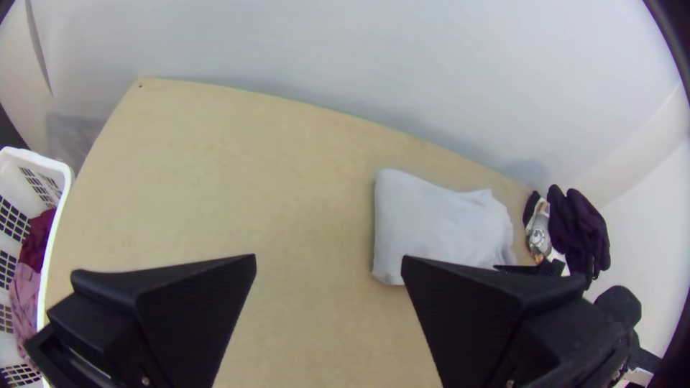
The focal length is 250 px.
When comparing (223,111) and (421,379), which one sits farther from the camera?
(223,111)

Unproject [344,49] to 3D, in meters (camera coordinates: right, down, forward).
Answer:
(0.029, -0.250, 0.363)

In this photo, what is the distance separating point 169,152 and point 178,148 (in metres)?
0.02

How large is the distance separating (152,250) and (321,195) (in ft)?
0.82

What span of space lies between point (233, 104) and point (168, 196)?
195 mm

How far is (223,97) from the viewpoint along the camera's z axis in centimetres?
38.5

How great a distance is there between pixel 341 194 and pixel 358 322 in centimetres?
18.8

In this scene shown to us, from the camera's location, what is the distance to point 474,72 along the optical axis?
37.3cm

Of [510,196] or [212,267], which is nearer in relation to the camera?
[212,267]

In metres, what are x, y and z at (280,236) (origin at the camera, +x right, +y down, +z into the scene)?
(-0.061, 0.048, 0.316)

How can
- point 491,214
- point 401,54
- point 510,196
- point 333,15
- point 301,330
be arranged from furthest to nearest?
point 510,196, point 491,214, point 401,54, point 333,15, point 301,330

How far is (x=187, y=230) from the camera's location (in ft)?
0.92

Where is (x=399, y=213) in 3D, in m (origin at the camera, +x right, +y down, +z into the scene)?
(0.110, 0.023, 0.369)

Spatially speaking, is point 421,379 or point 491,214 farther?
point 491,214

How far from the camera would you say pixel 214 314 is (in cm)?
7.0

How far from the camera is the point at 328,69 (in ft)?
1.30

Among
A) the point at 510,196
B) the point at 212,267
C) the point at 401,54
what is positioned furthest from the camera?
the point at 510,196

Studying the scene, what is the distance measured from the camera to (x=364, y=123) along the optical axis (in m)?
0.46

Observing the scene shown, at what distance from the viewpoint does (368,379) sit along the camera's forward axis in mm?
262

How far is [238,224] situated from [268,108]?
21.4 cm

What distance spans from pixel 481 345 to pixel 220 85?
19.95 inches

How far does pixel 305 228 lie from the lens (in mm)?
332

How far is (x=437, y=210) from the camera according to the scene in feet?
1.31
